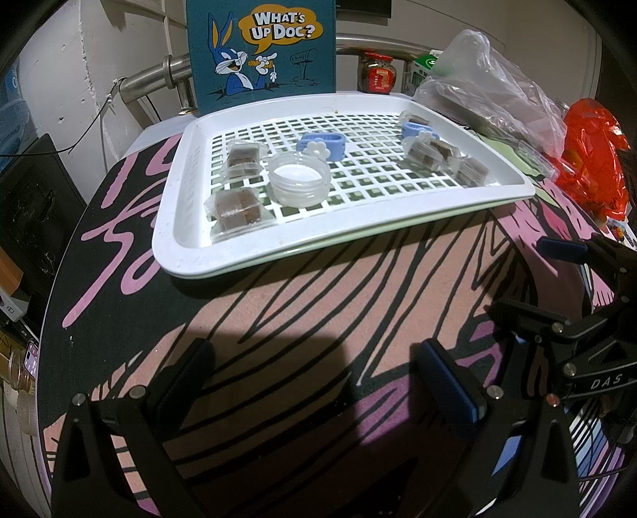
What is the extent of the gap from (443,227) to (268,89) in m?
0.387

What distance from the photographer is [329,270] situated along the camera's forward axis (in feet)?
0.468

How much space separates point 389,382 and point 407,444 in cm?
3.3

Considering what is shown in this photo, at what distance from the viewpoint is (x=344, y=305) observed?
129 millimetres

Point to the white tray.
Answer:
[191,247]

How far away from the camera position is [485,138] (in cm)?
30.4

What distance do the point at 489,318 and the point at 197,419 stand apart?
171mm

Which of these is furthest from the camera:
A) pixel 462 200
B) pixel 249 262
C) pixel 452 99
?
pixel 452 99

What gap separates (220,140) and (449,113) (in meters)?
0.399

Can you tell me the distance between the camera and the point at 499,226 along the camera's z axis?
17.0cm

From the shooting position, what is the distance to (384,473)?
7.6 centimetres

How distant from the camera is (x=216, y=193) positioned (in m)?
0.140

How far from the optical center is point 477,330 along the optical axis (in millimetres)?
116

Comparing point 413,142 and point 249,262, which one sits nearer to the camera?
point 249,262

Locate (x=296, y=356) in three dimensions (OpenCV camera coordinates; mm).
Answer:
(-9, 42, 113)

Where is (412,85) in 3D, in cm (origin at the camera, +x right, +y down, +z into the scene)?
(23.6, -44.7, 43.6)

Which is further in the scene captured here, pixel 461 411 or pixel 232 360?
pixel 232 360

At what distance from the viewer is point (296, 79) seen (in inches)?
13.58
